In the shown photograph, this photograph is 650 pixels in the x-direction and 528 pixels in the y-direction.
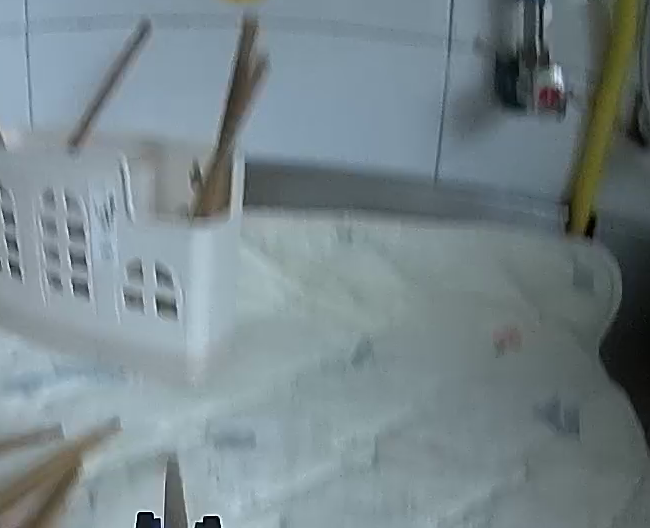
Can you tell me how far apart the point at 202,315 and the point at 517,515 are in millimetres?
216

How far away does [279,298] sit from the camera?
48.4cm

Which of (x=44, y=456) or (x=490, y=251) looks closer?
(x=44, y=456)

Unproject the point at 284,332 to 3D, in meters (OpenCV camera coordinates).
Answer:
(-0.030, 0.051, 0.456)

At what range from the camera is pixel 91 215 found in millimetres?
349

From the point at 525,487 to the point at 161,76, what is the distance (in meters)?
0.385

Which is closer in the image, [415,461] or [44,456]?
[44,456]

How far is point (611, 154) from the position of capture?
46.3 cm

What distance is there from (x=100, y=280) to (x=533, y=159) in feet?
1.118

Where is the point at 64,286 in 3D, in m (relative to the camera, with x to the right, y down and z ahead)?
(-0.168, 0.012, 0.375)

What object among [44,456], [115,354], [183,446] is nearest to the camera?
[44,456]

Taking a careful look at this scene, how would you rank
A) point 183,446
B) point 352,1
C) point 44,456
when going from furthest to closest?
1. point 352,1
2. point 183,446
3. point 44,456

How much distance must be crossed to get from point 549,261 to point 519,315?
5.1 cm

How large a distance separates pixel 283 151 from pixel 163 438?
24.9cm

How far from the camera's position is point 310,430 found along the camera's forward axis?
351mm

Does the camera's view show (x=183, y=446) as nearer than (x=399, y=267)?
Yes

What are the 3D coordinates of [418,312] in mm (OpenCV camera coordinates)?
(73, 36, 479)

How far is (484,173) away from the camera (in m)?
0.481

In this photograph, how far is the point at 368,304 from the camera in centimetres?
47.6

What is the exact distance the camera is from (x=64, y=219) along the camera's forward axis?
35.6 centimetres

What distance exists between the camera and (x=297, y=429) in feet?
1.145

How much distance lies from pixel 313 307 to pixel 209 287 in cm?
13.5

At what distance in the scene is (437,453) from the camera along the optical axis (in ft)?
1.130
